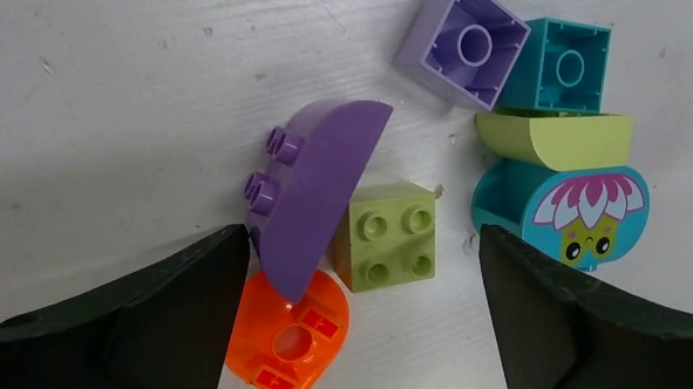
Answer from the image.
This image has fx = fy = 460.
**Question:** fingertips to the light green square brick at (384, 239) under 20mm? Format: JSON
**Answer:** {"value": true}

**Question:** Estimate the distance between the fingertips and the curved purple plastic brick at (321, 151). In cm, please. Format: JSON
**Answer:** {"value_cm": 3.8}

